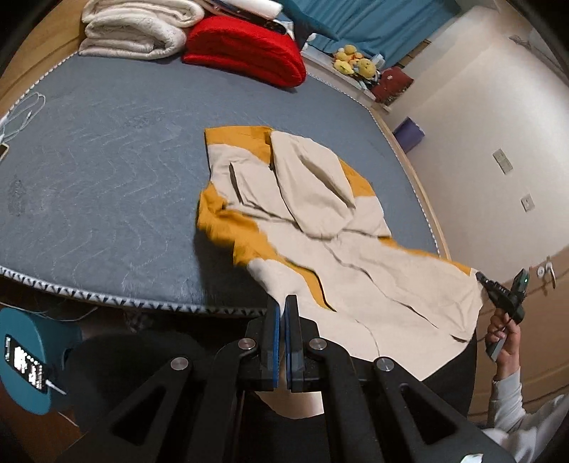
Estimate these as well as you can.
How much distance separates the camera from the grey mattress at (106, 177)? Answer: around 29.9 centimetres
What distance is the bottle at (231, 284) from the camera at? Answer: bottle not visible
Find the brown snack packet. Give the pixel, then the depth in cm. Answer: not visible
